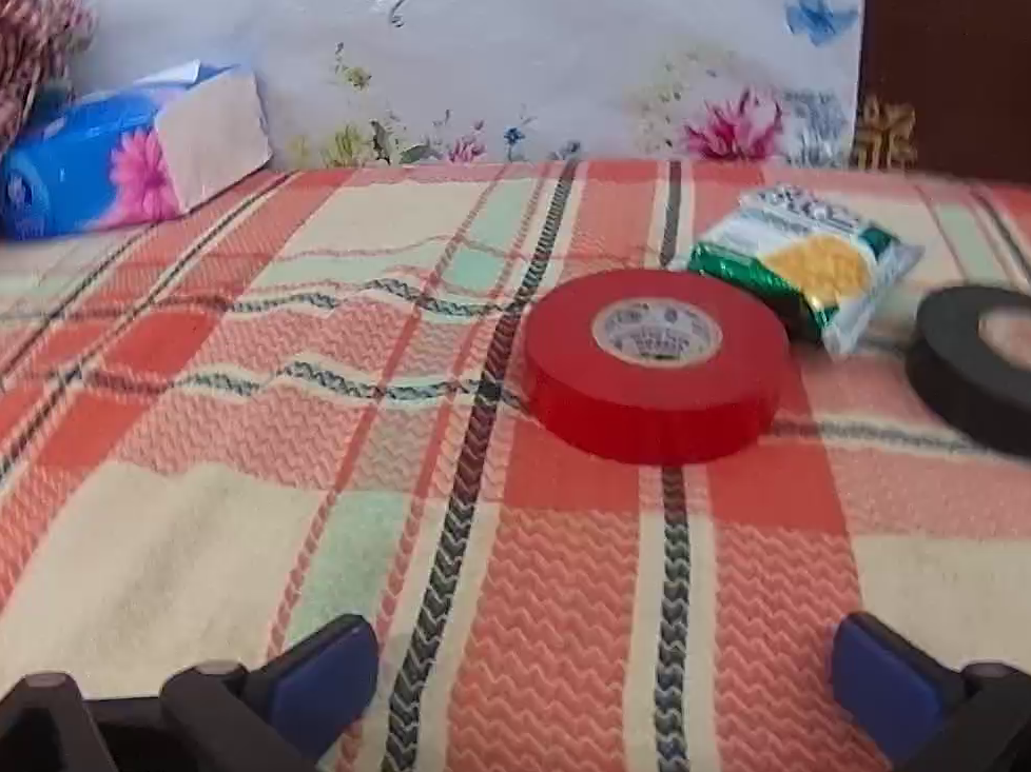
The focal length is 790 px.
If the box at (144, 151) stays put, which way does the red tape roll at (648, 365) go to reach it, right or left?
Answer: left
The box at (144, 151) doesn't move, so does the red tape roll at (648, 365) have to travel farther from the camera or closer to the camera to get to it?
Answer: farther
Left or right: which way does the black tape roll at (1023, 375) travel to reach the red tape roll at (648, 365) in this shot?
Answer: left
